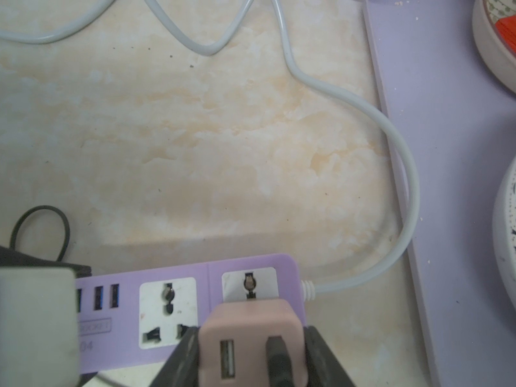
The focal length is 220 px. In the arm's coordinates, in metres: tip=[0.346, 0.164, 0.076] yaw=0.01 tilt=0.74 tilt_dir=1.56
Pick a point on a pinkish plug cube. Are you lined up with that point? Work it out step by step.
Pinkish plug cube: at (250, 331)
Spot straight below the gripper: (253, 322)
Gap right in the picture ≈ -0.002 m
Gap up in the picture ≈ 0.001 m
Picture right, in the arm's axes = (cos(yaw), sin(yaw)) = (cos(0.01), sin(0.01)) = (1.000, 0.010)
Picture up, in the arm's axes = (-sin(yaw), cos(yaw)) = (-0.010, 1.000)
Move = gap right * picture right + gap up * picture up = -0.002 * (1.000, 0.010) + 0.001 * (-0.010, 1.000) = (-0.002, 0.001) m
Target = tip + move = (0.346, 0.164) + (-0.002, 0.001) = (0.344, 0.165) m
Distance to move = sqrt((-0.002)^2 + 0.001^2) = 0.002 m
Lined up (within 0.02 m)? 0.002 < 0.02, so yes
